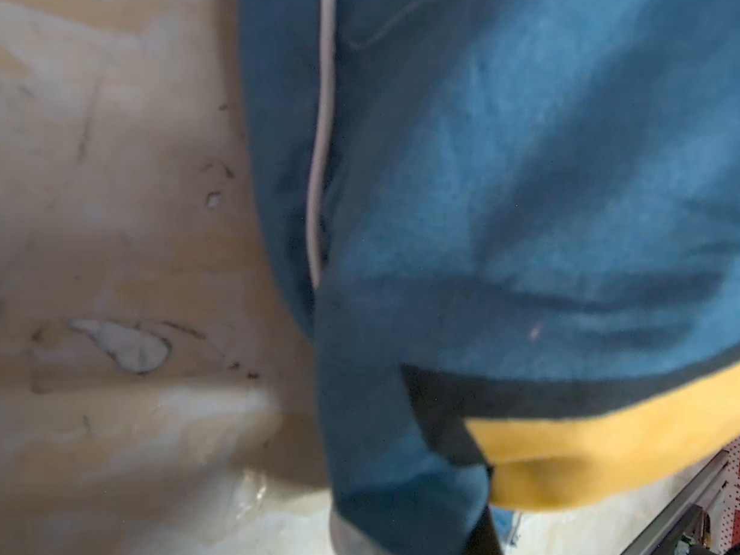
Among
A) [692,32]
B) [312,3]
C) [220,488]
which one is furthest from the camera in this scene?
[220,488]

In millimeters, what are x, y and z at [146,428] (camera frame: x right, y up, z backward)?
(-45, -30, -95)

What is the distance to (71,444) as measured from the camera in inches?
3.48

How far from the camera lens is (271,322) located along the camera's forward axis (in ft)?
0.352

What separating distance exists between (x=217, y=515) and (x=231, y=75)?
0.311ft

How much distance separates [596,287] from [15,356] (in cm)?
9.7

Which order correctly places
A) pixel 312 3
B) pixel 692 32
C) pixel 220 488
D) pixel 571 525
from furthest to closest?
pixel 571 525 > pixel 220 488 > pixel 312 3 > pixel 692 32

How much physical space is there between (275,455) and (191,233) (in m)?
0.056

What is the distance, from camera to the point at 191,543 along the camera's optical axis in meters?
0.102

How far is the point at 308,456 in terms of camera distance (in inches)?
4.61

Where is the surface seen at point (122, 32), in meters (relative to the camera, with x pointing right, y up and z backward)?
(-0.045, 0.043, -0.086)

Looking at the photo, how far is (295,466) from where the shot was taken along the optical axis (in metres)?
0.115

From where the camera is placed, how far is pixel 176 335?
0.096 metres

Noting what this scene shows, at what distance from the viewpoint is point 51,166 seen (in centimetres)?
8.3

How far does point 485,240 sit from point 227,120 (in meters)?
0.068

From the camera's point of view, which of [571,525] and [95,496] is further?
[571,525]

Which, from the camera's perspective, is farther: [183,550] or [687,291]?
[183,550]

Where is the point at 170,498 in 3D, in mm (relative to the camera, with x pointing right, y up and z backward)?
(-42, -46, -99)

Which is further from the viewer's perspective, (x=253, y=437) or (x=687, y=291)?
(x=253, y=437)

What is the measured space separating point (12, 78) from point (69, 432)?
0.193ft

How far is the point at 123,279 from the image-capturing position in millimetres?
90

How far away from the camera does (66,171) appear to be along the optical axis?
3.31 inches

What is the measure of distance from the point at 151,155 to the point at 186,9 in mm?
29
